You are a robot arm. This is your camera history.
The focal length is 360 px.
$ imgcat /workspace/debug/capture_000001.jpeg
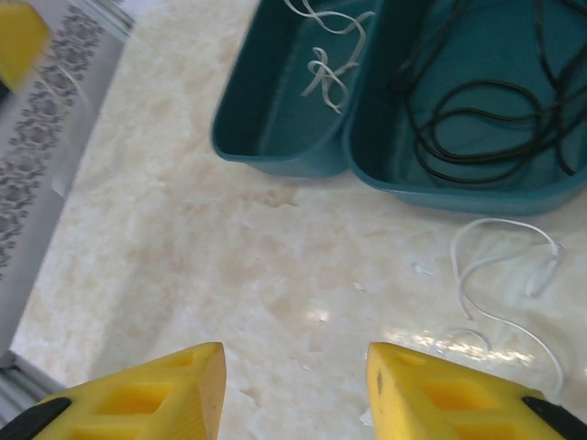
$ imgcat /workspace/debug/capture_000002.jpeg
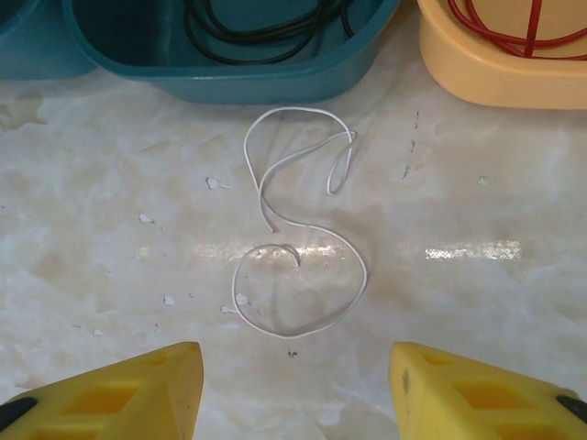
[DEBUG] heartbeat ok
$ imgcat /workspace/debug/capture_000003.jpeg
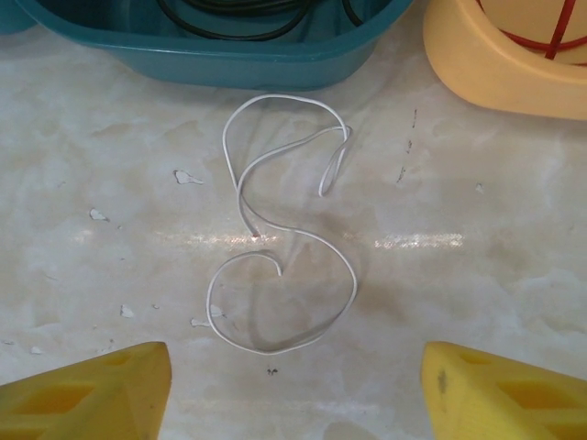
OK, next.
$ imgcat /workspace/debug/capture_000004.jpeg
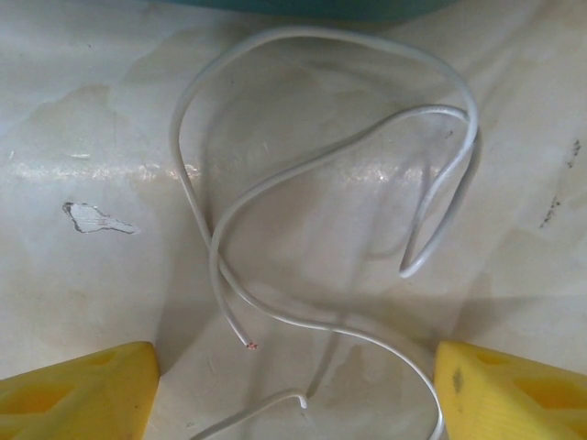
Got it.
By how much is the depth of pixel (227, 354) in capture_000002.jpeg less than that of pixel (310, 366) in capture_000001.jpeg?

8.6cm

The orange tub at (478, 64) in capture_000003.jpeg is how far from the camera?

13.9cm

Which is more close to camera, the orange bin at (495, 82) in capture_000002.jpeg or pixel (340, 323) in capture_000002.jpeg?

The orange bin at (495, 82) in capture_000002.jpeg

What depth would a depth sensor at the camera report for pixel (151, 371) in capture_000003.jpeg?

8.3cm

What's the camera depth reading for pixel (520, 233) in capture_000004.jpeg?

9.1cm

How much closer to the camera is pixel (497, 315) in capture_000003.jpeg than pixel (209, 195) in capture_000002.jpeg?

4.2cm

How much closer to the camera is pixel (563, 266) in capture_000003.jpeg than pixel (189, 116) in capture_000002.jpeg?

4.9cm

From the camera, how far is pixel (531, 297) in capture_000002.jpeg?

18.4cm

